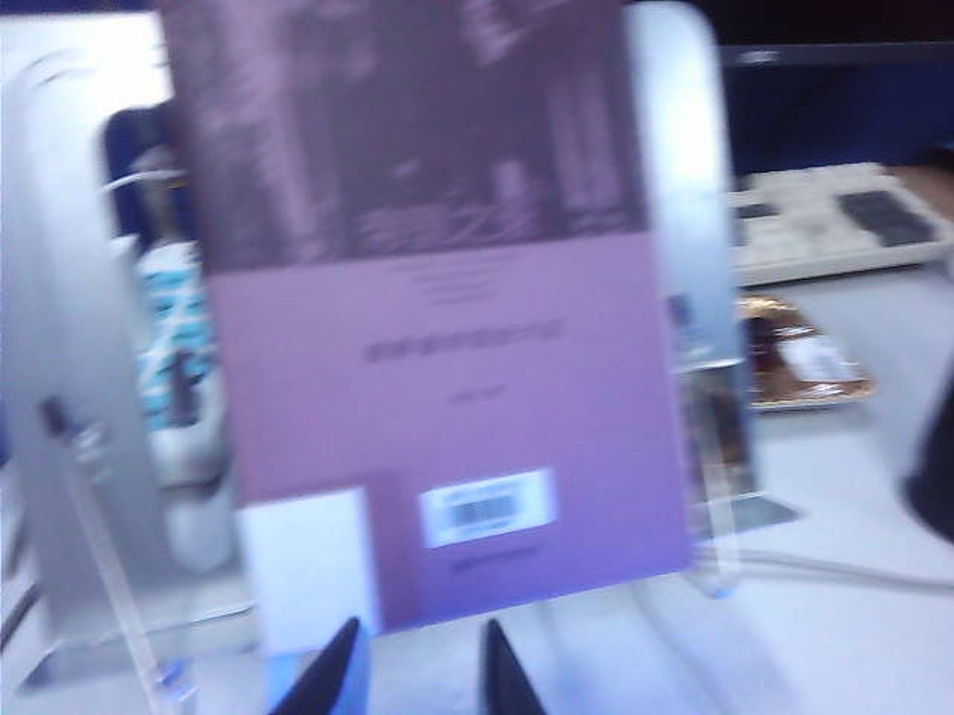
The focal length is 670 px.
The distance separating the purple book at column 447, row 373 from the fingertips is 0.117 metres.
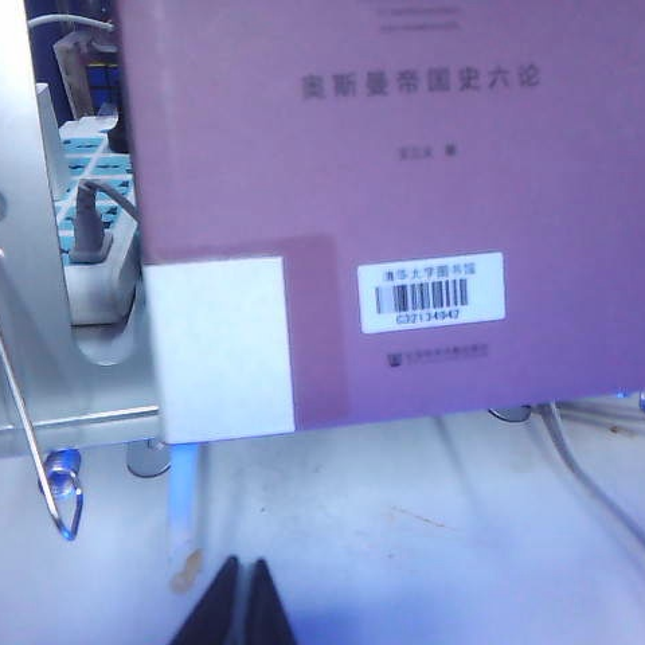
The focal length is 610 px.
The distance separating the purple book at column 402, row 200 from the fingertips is 0.099 metres.
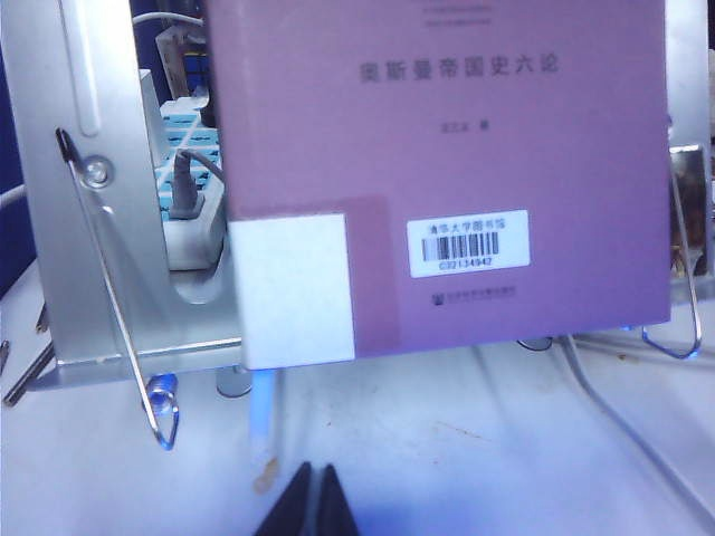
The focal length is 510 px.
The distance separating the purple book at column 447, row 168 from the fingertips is 0.098 metres.
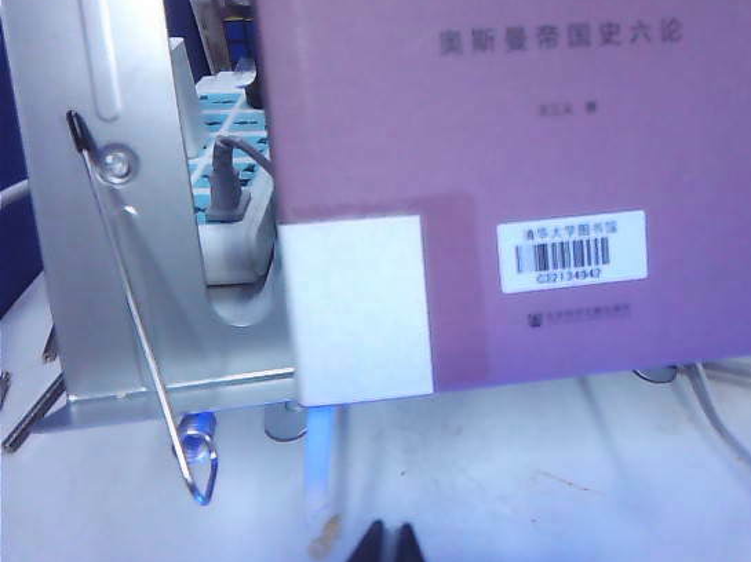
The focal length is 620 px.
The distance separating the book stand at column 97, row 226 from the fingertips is 0.139 metres.
